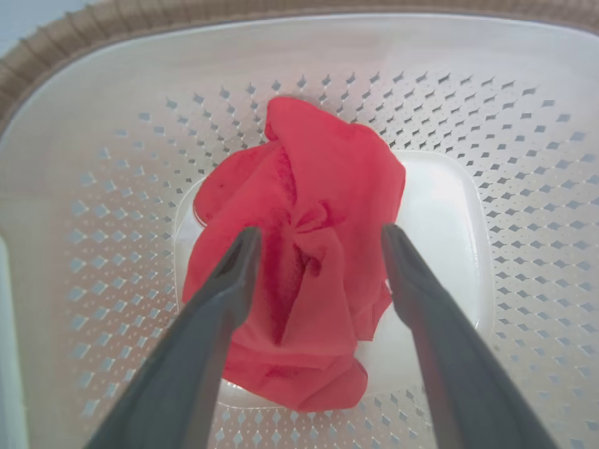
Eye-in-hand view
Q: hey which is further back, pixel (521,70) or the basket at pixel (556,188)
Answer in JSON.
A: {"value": "basket at pixel (556,188)"}
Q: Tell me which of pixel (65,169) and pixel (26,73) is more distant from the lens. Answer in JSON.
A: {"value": "pixel (65,169)"}
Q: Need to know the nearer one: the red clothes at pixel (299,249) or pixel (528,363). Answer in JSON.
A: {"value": "red clothes at pixel (299,249)"}
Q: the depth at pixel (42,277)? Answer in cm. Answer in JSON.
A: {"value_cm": 12.8}
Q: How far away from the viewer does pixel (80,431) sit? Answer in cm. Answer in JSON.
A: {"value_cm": 13.1}
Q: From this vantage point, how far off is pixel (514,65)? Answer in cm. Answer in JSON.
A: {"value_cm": 14.7}
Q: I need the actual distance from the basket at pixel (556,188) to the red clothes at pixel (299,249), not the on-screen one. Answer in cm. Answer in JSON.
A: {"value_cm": 18.3}
